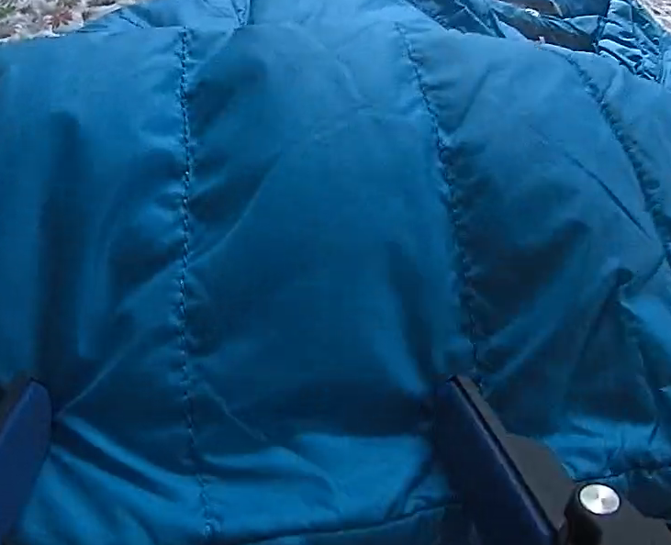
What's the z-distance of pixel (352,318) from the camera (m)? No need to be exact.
0.11
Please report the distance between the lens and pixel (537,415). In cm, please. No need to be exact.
11
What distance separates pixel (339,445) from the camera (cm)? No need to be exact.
11
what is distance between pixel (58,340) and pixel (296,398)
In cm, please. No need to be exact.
5
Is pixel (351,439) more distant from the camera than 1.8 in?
Yes
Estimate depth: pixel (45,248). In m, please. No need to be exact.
0.11
